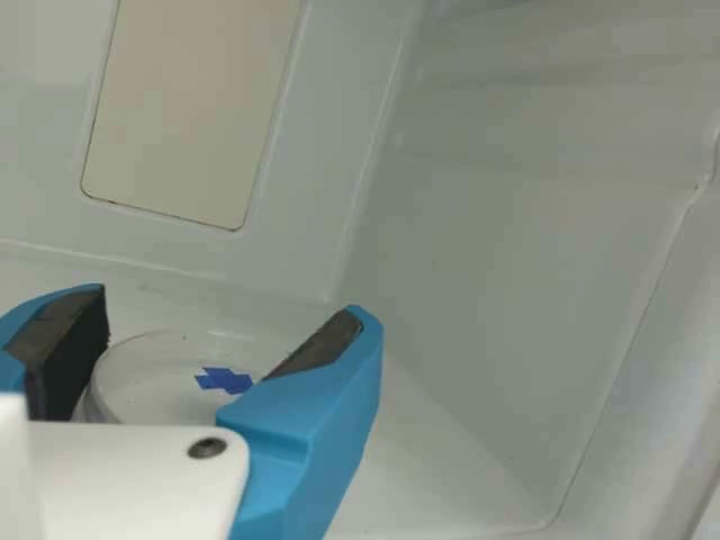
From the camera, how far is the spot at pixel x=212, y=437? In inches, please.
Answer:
2.7 inches
